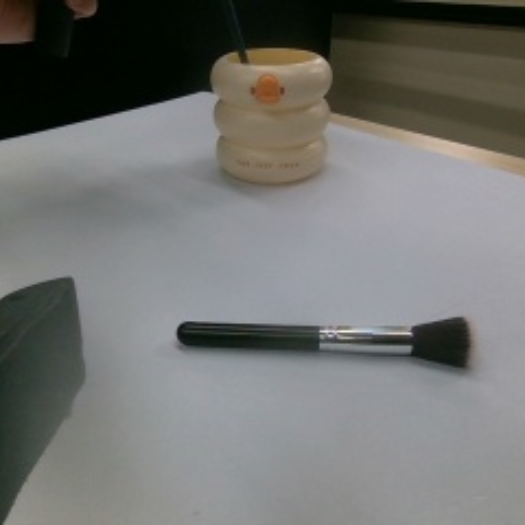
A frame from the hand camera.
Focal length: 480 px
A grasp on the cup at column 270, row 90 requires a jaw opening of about 3.8 inches.
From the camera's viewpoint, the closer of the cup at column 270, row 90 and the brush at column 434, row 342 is the brush.
